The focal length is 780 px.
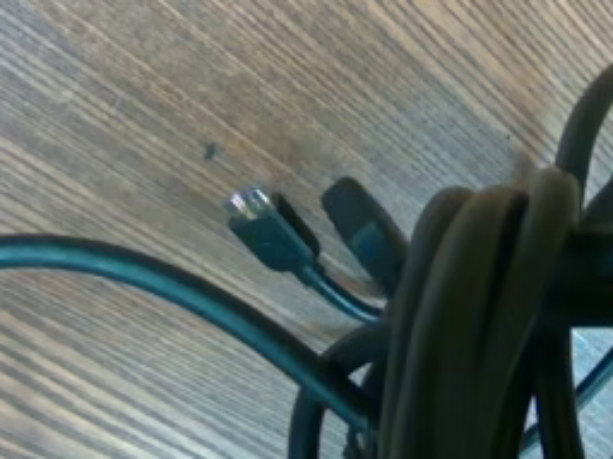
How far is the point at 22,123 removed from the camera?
7.79 inches

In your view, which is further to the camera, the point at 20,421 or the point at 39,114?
the point at 20,421

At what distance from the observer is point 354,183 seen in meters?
0.220

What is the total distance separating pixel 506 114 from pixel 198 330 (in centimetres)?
10.9

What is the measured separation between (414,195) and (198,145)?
0.063m

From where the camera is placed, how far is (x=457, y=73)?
8.50 inches

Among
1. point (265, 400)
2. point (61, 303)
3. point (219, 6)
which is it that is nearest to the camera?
point (219, 6)

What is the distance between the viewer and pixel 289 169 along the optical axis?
216mm

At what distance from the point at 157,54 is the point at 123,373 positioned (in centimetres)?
9.0

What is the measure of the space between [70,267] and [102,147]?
3.2 centimetres

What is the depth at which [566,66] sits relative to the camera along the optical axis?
222 mm

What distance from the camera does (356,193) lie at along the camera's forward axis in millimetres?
219

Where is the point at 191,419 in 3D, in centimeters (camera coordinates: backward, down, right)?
(-23.9, 5.7, -3.4)

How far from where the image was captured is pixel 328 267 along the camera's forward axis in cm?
22.9

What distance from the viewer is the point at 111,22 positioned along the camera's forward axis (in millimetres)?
193

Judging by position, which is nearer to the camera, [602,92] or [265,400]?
[602,92]

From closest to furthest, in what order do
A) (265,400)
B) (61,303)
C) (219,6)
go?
1. (219,6)
2. (61,303)
3. (265,400)

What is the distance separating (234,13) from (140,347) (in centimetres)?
9.6

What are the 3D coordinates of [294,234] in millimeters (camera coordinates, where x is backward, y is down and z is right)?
(-220, 1, -3)

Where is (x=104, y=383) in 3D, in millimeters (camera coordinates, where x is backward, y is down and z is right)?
(-228, 44, -56)

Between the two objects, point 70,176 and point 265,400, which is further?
point 265,400

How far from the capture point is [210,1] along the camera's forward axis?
0.643 ft

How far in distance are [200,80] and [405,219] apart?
7.1cm
